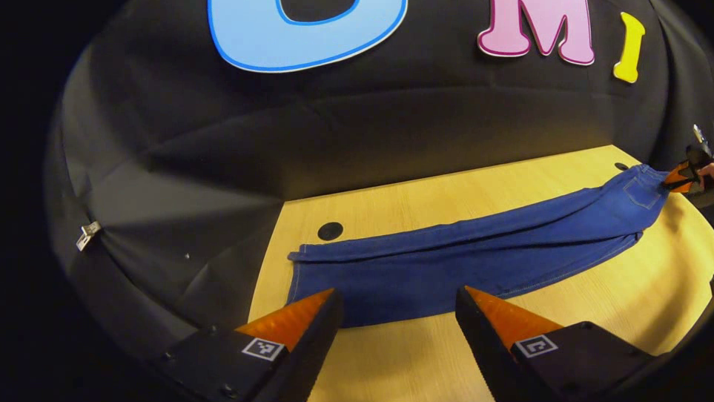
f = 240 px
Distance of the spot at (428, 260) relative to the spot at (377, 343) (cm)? 17 centimetres
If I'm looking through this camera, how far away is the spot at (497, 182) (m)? 0.48 metres
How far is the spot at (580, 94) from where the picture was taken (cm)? 32 centimetres
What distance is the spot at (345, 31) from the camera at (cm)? 25 centimetres
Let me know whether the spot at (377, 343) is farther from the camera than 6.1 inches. yep
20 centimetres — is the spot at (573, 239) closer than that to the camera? nope
